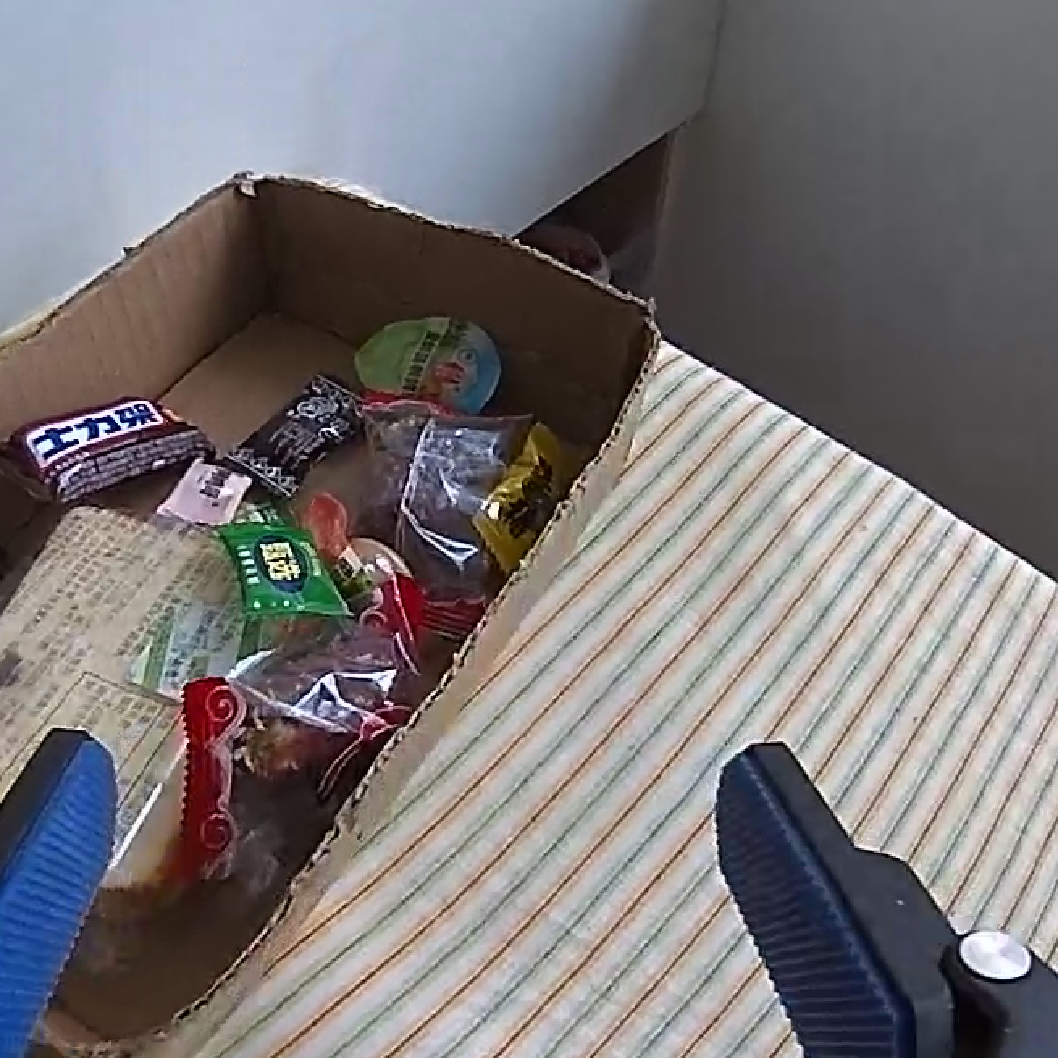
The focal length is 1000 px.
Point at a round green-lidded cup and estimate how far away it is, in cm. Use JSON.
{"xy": [436, 361], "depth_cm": 32.7}
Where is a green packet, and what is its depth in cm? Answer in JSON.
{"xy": [283, 570], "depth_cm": 24.5}
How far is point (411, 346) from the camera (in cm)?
33.2
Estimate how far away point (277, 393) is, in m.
0.349
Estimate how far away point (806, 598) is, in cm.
29.2
